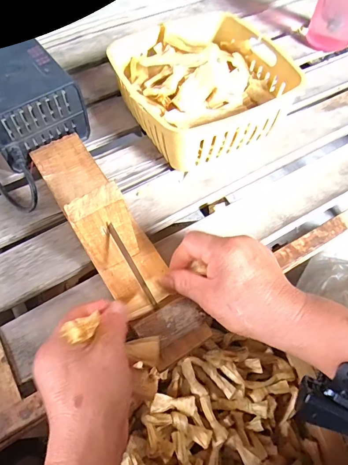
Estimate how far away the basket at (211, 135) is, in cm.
43.8
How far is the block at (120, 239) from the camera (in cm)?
31.5
